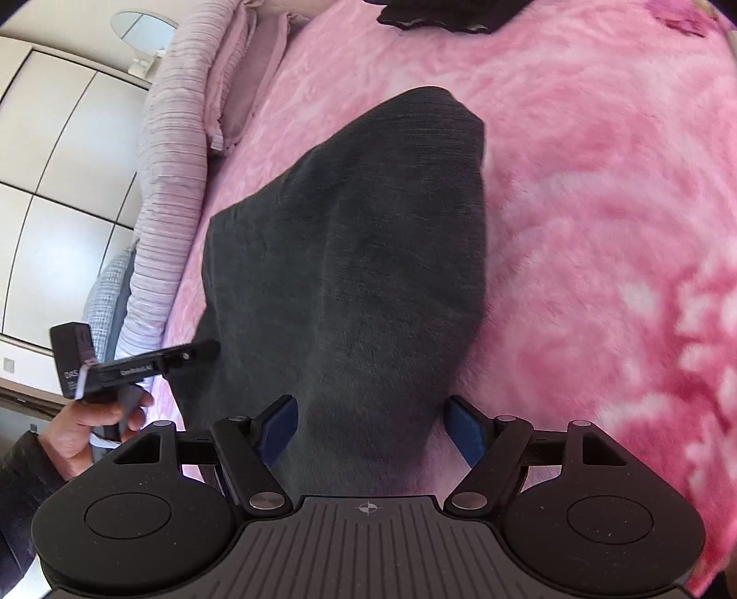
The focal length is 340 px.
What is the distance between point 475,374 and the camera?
0.164m

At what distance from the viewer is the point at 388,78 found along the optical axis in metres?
0.294

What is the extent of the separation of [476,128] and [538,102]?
96 millimetres

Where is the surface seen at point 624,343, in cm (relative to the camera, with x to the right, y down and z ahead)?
(11.4, 1.1, 11.0)

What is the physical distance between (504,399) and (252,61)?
883 millimetres

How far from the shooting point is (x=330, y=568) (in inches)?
1.58

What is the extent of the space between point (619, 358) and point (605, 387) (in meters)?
0.014

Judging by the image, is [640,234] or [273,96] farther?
[273,96]

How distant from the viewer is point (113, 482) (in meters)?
0.052

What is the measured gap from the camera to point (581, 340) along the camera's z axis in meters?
0.127

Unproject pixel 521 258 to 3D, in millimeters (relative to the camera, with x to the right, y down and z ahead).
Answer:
(84, -30, 157)

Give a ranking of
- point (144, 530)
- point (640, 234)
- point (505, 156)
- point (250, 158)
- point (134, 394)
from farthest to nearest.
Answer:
point (250, 158) > point (134, 394) > point (505, 156) > point (640, 234) > point (144, 530)

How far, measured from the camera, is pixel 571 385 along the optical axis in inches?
4.98

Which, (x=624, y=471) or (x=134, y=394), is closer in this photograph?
(x=624, y=471)

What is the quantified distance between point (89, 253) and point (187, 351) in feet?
5.394

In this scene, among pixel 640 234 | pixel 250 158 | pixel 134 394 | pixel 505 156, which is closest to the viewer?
pixel 640 234

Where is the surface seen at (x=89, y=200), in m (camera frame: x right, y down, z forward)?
(-1.376, -0.599, 1.249)

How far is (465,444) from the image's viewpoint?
4.15 inches

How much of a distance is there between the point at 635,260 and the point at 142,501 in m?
0.187

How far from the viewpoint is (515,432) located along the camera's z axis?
8.1 cm

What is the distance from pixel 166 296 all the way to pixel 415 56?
0.634 m

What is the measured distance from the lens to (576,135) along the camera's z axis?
0.462 ft

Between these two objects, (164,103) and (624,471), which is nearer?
(624,471)
